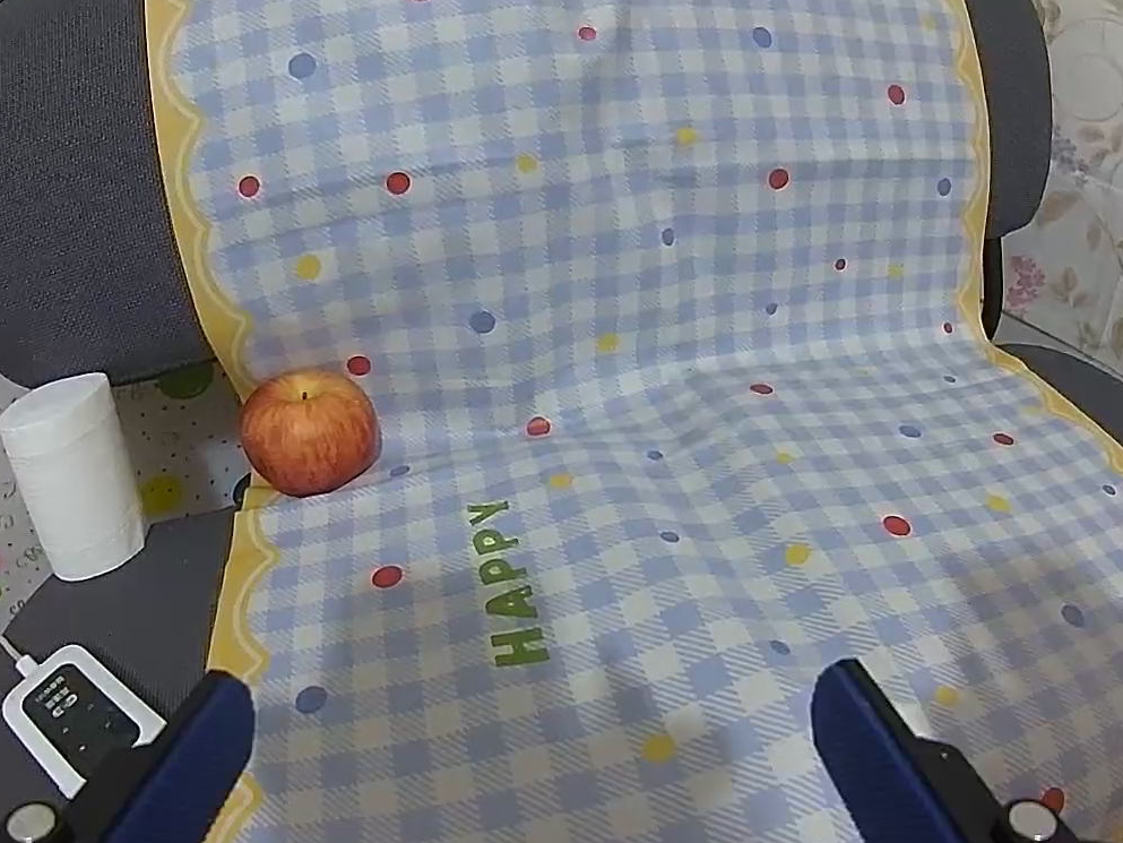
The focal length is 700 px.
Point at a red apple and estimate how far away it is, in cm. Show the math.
Location: (310, 432)
Edges: (246, 458), (372, 405)
Size in pixels = sqrt((372 - 246)**2 + (458 - 405)**2) = 137 px
True size ~ 8.0 cm
Distance from the camera = focal length * true size / size in pixels = 700 * 8.0 / 137 = 40.9 cm
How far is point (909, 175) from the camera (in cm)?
42.5
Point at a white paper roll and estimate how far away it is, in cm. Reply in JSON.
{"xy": [76, 474], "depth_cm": 32.7}
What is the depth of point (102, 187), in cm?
31.3
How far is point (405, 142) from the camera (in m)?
0.341
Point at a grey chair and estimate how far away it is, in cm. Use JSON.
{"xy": [45, 174], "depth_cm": 29.8}
